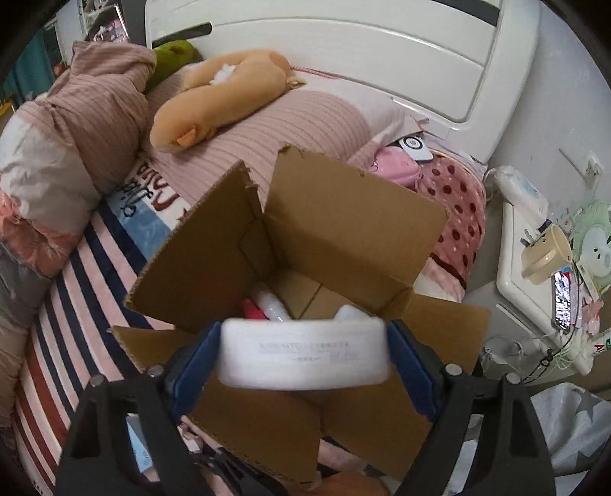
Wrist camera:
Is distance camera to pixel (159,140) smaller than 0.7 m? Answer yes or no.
yes
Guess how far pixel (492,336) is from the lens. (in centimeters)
It's roughly 41.4 cm from the lens.
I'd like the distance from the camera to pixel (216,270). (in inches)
7.6 in or so.
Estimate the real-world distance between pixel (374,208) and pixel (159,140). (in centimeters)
Somewhere around 36.0 cm.
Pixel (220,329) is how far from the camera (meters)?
It's roughly 0.107 m from the lens.
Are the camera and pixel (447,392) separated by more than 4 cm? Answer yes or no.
yes
